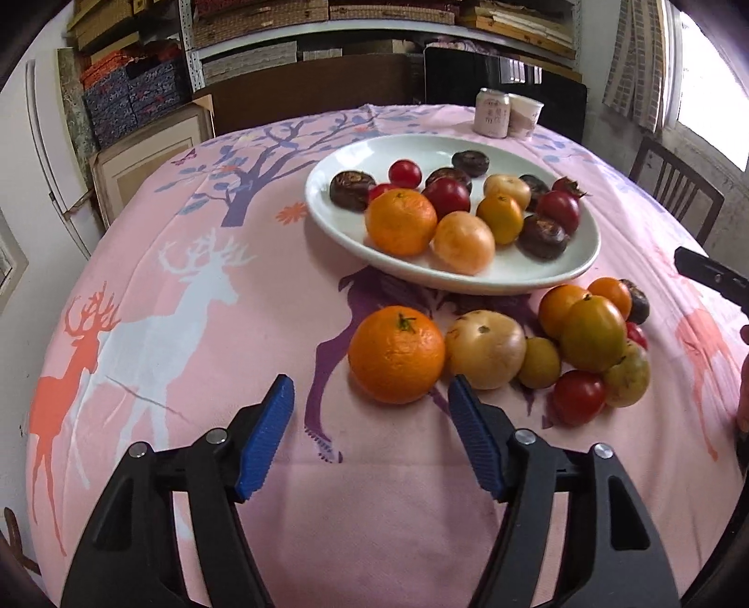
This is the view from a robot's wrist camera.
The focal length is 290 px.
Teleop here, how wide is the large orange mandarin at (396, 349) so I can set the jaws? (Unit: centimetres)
Probably around 4.3 centimetres.
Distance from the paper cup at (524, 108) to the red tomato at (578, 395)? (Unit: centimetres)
About 51.6 centimetres apart.
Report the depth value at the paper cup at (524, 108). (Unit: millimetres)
Its depth is about 373 millimetres.
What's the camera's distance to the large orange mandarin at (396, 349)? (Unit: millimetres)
It's about 117 millimetres away.
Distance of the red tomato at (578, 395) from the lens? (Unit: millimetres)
Somewhere near 107 millimetres.
